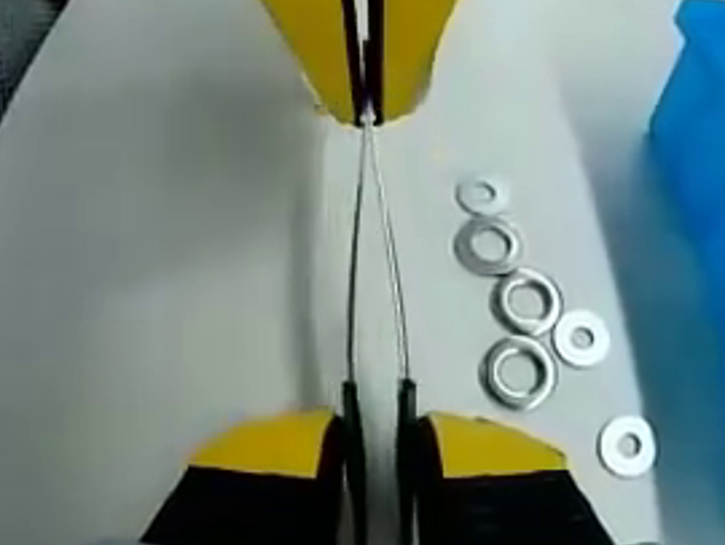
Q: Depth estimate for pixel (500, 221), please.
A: 15.9cm
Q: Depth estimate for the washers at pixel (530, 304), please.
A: 14.7cm
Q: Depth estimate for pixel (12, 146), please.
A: 17.1cm
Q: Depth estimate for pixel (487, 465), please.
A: 9.1cm
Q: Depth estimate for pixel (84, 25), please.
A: 20.4cm
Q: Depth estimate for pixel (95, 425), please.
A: 12.8cm
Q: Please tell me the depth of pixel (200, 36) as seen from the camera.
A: 19.9cm
